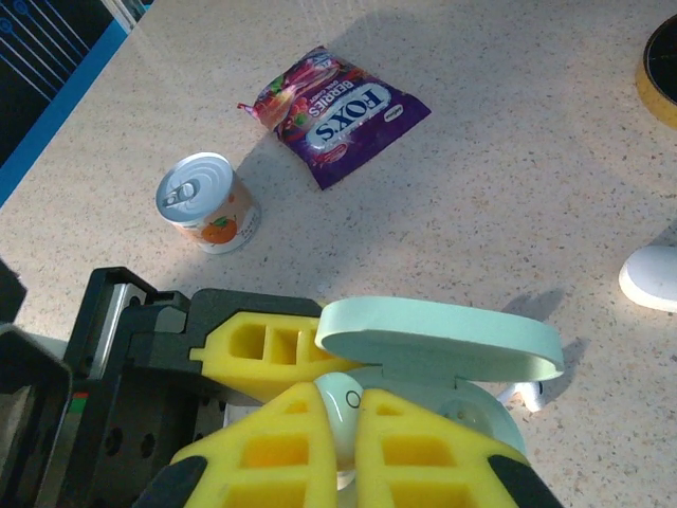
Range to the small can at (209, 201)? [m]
0.352

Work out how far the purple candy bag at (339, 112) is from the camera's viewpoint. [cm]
39.8

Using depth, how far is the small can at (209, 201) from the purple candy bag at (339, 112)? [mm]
150

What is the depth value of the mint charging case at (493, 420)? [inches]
4.3

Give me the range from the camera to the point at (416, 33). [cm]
47.4

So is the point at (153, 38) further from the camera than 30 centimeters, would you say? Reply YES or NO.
YES.

